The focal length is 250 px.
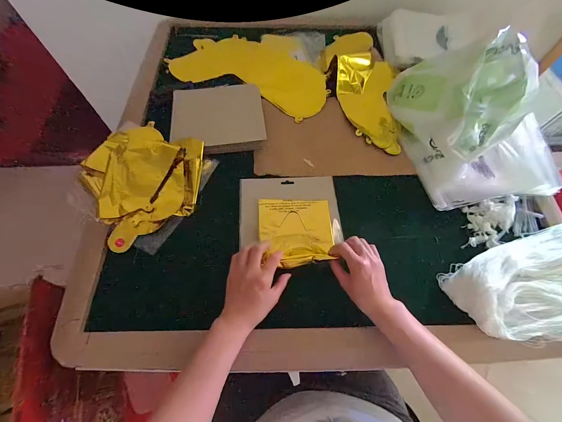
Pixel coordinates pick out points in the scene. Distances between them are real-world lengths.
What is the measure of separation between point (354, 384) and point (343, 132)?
0.517 metres

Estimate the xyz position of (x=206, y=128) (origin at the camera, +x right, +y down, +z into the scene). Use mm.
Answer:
(-158, -176, 538)

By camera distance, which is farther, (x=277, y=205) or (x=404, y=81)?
(x=404, y=81)

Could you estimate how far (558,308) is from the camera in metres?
0.415

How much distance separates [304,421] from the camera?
0.373 metres

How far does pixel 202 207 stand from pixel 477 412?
0.502 meters

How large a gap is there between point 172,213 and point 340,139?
40.3cm

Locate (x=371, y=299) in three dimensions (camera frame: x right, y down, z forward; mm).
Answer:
(136, 133, 377)

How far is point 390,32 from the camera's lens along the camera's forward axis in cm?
72.6

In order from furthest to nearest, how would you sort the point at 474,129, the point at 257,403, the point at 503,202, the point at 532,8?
1. the point at 532,8
2. the point at 474,129
3. the point at 503,202
4. the point at 257,403

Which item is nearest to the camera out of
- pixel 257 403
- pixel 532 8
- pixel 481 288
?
pixel 481 288

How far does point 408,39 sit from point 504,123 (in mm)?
384

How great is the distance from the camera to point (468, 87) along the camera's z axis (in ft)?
1.540

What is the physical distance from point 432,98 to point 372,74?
0.708 feet

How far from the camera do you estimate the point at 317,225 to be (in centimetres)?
48.0

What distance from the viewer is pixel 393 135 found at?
607 millimetres

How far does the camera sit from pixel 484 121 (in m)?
0.543

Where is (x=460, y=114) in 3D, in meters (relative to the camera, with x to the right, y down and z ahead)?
(0.335, -0.179, 0.469)

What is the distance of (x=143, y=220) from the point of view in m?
0.459

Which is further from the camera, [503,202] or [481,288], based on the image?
[503,202]

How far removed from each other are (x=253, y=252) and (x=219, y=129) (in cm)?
30.3

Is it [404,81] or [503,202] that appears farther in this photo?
[404,81]

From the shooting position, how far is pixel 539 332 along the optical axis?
39.7 centimetres
